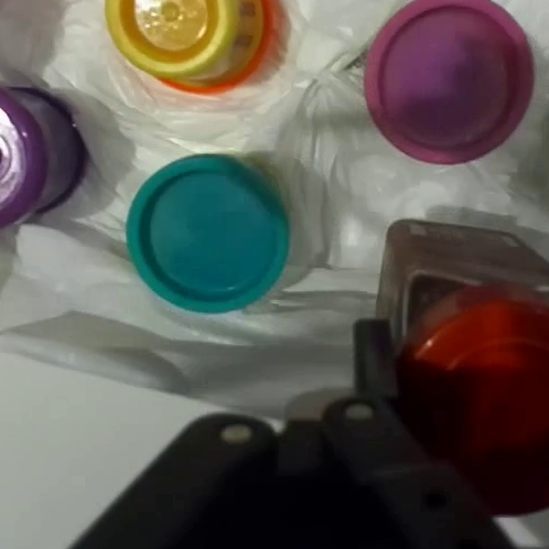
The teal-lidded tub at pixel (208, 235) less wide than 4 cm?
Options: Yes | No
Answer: No
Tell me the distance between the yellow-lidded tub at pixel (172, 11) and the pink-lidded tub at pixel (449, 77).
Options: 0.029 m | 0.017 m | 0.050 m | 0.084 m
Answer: 0.084 m
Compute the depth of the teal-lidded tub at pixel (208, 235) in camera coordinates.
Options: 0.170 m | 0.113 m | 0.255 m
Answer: 0.255 m
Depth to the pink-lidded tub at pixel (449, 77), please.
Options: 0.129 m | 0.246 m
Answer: 0.246 m
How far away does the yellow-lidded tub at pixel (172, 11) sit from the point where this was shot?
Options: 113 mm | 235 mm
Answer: 235 mm
